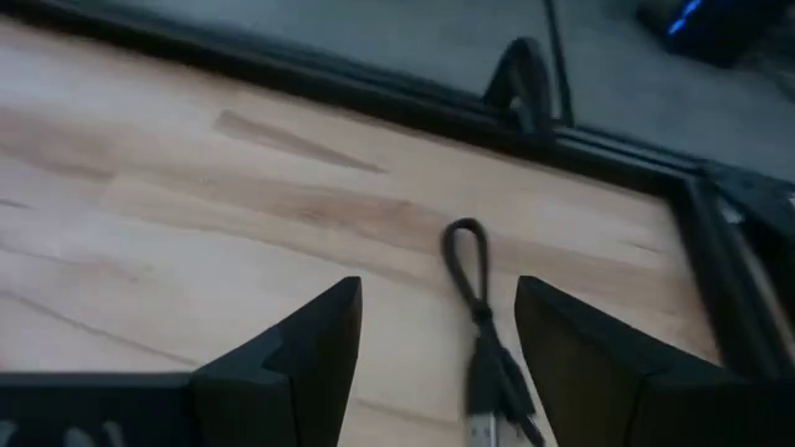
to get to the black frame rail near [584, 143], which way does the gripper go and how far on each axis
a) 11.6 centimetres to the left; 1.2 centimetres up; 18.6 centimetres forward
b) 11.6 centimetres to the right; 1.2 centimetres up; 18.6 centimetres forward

b

